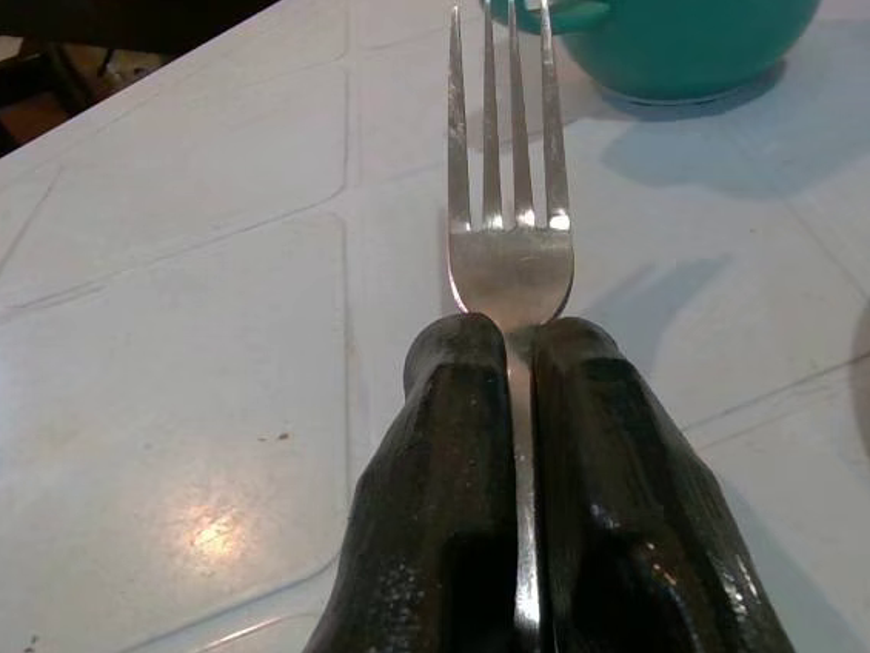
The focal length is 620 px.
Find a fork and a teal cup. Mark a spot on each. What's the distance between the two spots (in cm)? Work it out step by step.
Fork: at (511, 259), depth ≈ 13.0 cm
Teal cup: at (658, 31), depth ≈ 15.5 cm
Difference across the image ≈ 7.1 cm
Depth difference = 15.5 - 13.0 = 2.5 cm
Distance = √(difference across the image² + depth difference²) = √(7.1² + 2.5²) = 7.5 cm
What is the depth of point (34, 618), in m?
0.104
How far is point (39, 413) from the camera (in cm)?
13.8
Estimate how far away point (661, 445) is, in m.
0.070
